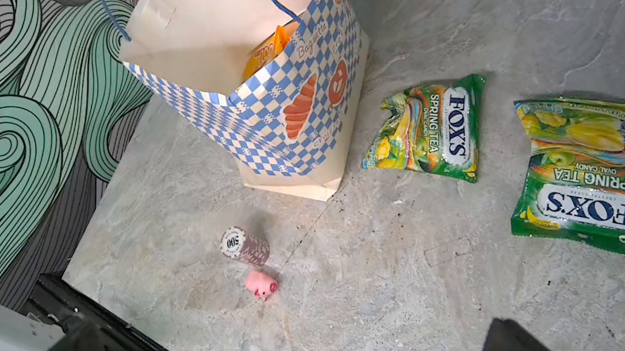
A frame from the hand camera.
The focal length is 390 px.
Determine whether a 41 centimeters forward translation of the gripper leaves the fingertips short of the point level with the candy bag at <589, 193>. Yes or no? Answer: no
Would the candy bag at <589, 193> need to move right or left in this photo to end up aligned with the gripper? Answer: left
